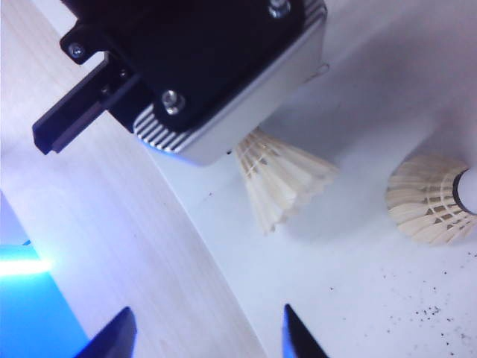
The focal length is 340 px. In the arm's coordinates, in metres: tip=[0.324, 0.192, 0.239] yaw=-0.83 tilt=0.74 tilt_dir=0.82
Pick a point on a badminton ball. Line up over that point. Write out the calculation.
Badminton ball: at (431, 197)
Where the gripper would land: (248, 266)
Error right in the image ≈ 0.112 m
Error up in the image ≈ 0.047 m
Image right, in the arm's axes = (cos(yaw), sin(yaw)) = (cos(-0.83), sin(-0.83)) = (0.675, -0.738)
Image up, in the arm's axes = (-sin(yaw), cos(yaw)) = (0.738, 0.675)
Move = error right * image right + error up * image up = 0.112 * (0.675, -0.738) + 0.047 * (0.738, 0.675) = (0.110, -0.051) m
Goal = tip + move = (0.324, 0.192) + (0.110, -0.051) = (0.434, 0.141) m
Length of the move = sqrt(0.110^2 + (-0.051)^2) = 0.121 m
Already lined up (within 0.02 m)? 0.121 >= 0.02, so no
